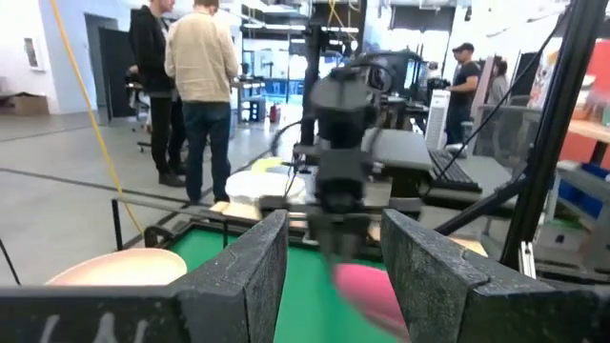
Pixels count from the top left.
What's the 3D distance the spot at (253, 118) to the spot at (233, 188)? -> 4.21 meters
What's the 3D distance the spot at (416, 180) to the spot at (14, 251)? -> 2.54 meters
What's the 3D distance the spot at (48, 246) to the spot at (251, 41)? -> 4.30 meters
